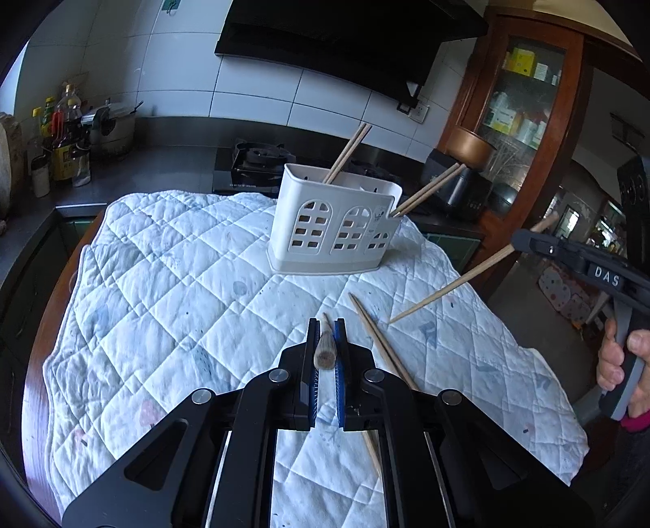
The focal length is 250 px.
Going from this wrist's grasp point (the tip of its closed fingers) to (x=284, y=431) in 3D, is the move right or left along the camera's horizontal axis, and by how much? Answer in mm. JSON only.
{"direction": "left", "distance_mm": 39}

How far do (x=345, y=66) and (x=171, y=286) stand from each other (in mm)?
980

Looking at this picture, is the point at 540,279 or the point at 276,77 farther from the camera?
the point at 540,279

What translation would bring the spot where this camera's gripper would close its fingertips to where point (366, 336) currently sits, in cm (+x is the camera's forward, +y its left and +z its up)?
(17.7, -4.9, -5.8)

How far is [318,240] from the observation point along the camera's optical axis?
34.1 centimetres

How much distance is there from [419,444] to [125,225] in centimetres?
47.8

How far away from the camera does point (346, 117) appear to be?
0.986 metres

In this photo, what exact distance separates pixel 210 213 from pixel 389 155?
3.330 feet

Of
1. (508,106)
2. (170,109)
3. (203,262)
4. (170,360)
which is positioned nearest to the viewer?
(170,360)

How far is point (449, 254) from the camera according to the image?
3.193ft

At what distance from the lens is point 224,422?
0.058m

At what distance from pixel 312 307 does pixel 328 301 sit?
0.028m

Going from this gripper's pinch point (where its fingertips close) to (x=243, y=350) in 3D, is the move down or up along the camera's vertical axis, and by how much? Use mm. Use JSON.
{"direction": "down", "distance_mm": 57}

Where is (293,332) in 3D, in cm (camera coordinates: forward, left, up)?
(28.2, 4.0, -8.1)

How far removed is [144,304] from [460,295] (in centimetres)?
53.2

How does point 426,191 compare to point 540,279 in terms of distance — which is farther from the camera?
point 540,279

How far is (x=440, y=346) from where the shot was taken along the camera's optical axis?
328mm

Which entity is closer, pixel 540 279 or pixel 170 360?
pixel 170 360

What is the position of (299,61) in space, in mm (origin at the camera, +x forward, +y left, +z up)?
(706, 105, 746)

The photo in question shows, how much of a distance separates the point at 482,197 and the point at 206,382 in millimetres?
1145

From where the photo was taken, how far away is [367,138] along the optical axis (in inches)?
42.81

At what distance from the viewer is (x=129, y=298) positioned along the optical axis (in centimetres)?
23.3

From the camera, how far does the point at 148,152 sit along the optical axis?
2.141 ft

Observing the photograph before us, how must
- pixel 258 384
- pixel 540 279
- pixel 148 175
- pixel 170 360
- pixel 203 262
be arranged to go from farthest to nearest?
1. pixel 540 279
2. pixel 148 175
3. pixel 203 262
4. pixel 170 360
5. pixel 258 384

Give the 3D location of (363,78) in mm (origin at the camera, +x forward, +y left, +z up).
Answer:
(820, -147, 759)

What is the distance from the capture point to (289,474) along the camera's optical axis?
153 millimetres

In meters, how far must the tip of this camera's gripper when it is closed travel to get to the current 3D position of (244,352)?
0.152
